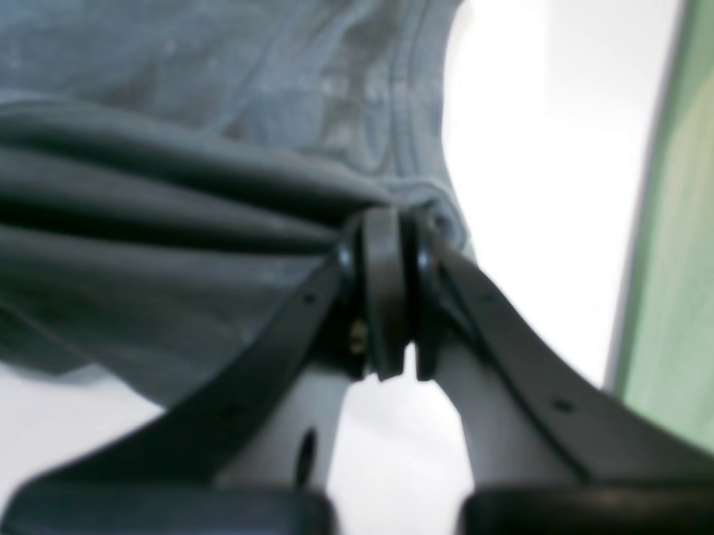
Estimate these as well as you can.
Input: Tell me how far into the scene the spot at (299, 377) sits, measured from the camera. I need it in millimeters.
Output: 67 mm from the camera.
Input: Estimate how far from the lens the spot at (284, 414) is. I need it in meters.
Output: Around 0.062 m.
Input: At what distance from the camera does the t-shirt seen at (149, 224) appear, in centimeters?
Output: The depth is 16.9 cm.
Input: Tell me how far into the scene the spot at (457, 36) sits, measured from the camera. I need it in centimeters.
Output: It's about 22.4 cm away.
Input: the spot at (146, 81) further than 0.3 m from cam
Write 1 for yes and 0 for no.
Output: 0
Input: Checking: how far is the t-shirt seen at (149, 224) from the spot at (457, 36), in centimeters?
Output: Looks like 18.6 cm.
